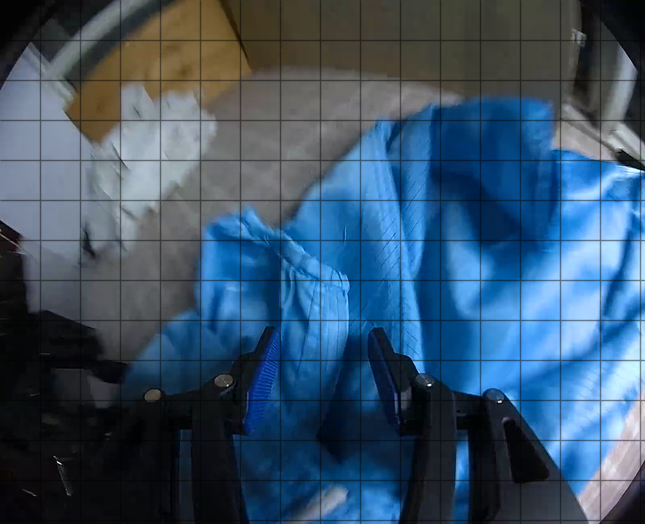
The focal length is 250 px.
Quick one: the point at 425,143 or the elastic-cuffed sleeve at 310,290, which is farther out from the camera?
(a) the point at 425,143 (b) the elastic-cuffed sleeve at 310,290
(a)
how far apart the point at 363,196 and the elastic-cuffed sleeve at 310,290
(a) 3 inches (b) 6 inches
(a)
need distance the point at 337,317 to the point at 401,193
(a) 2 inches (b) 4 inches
(b)
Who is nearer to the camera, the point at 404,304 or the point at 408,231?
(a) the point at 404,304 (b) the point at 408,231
(a)
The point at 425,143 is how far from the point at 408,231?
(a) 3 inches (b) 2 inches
(a)
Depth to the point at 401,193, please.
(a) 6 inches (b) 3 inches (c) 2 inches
(a)
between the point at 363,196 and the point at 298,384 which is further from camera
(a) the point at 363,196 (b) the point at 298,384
(a)
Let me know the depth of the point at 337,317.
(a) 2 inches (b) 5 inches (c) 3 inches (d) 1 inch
(b)
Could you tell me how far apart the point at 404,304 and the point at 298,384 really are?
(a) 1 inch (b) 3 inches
(b)
